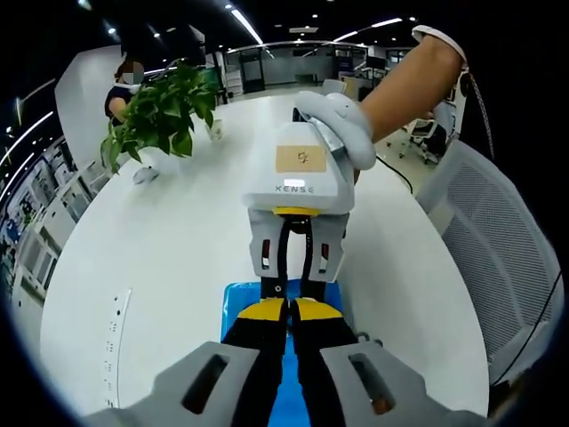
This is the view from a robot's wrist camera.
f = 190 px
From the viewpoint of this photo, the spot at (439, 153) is 1.658 m away.
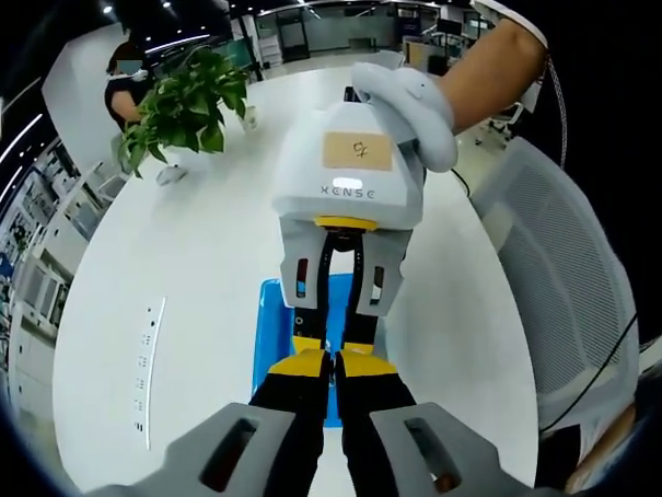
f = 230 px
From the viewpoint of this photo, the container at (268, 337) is 0.250 m away.
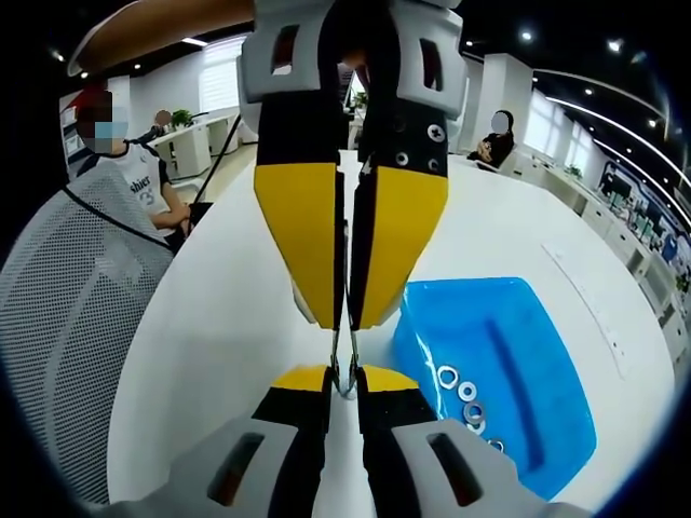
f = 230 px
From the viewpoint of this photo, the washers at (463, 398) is 0.125 m away.
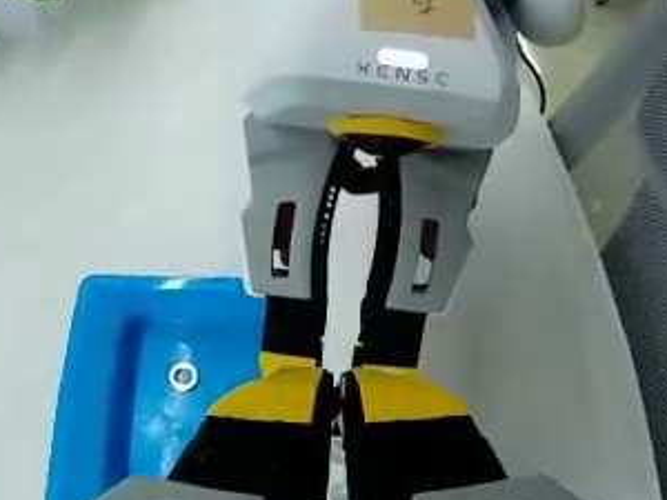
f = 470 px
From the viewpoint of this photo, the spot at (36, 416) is 0.262 m away.
